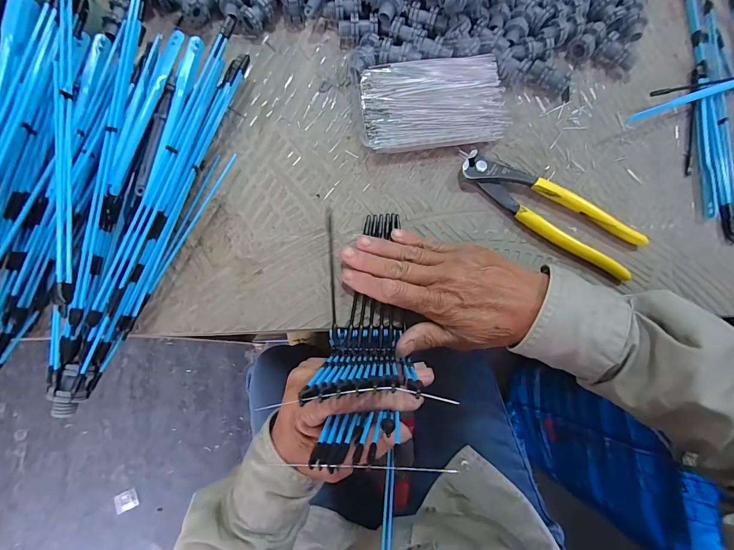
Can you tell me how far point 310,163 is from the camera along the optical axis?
324 millimetres

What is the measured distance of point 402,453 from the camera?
0.53 meters

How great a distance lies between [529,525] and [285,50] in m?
0.58

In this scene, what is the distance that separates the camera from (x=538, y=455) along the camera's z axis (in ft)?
2.98

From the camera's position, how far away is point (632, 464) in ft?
1.90

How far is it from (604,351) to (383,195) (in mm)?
207

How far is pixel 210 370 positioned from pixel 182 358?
0.09 meters

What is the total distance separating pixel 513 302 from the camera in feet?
0.84

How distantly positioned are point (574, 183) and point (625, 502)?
2.052 feet

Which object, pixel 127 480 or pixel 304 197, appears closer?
pixel 304 197

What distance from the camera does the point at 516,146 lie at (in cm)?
33.2

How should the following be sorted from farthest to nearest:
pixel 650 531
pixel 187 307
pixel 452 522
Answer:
pixel 650 531
pixel 452 522
pixel 187 307

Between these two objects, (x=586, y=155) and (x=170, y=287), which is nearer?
(x=170, y=287)

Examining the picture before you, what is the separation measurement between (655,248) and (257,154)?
0.36 metres

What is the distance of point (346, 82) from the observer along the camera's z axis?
1.128ft

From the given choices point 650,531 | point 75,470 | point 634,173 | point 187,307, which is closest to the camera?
point 187,307

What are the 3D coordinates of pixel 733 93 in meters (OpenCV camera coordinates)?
(0.356, -0.177, 0.345)

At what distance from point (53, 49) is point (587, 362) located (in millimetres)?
452

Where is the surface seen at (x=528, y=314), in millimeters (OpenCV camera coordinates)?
(115, 28, 253)

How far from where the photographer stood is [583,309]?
24.5 cm

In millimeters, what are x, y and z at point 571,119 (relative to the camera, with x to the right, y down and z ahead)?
(195, -148, 338)

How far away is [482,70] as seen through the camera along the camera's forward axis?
327 mm

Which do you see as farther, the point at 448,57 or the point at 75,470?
the point at 75,470
